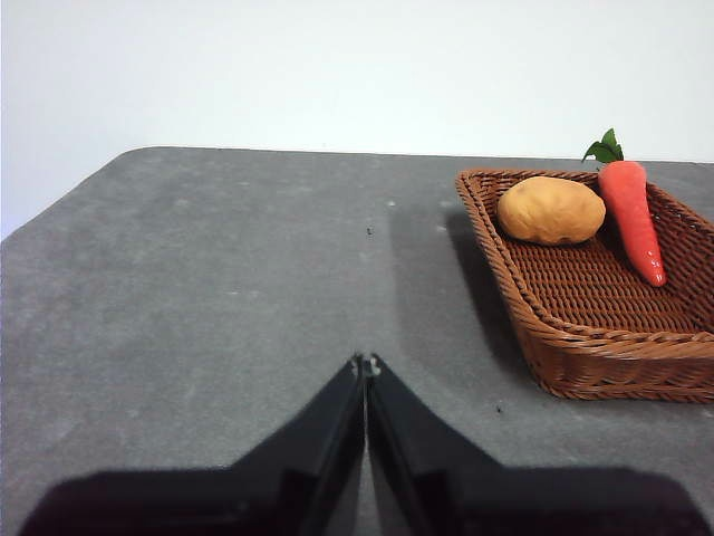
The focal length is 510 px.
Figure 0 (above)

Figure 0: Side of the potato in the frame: right.
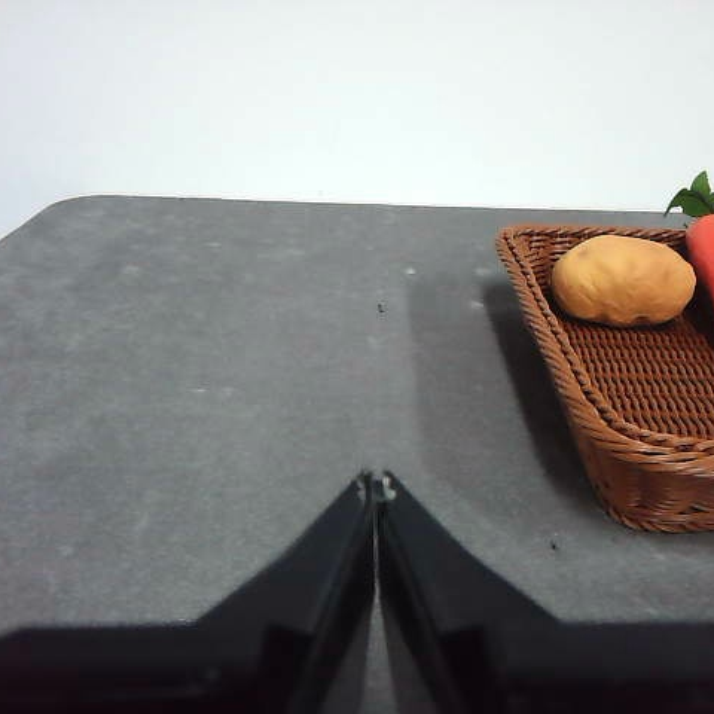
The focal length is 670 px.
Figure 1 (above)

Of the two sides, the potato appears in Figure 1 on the right.
